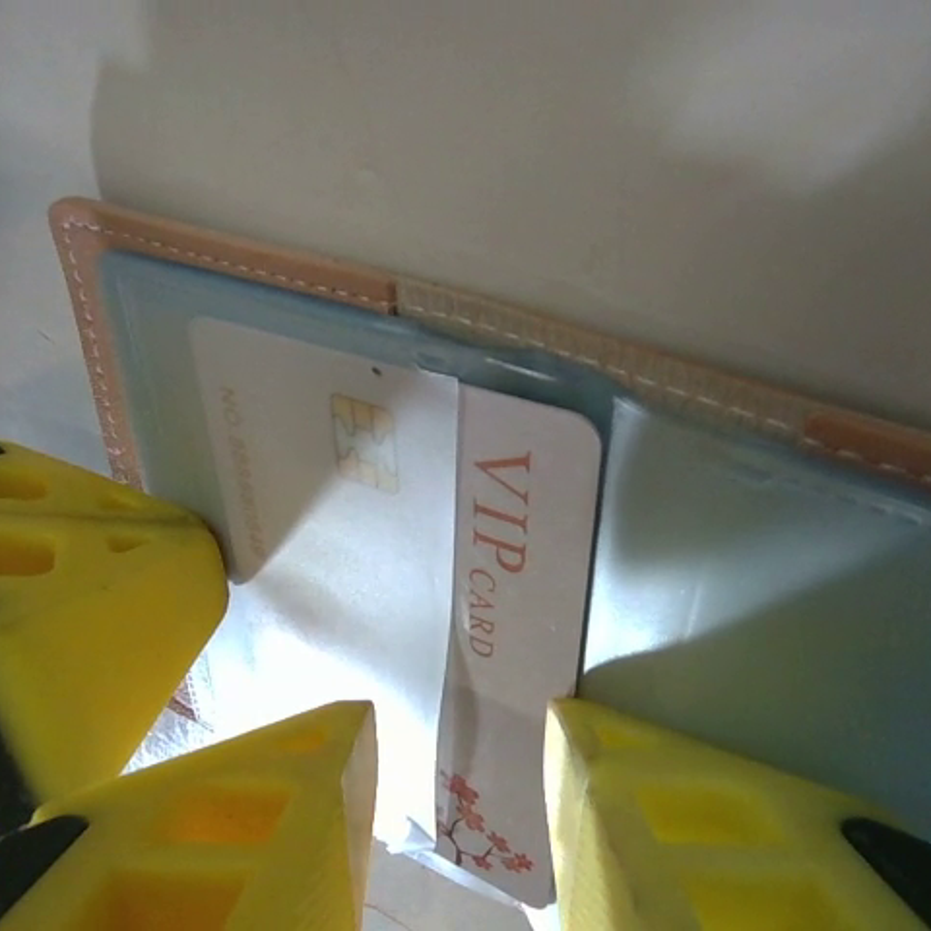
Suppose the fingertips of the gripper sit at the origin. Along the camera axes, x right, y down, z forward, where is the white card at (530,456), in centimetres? (0.7, -3.5, -1.3)
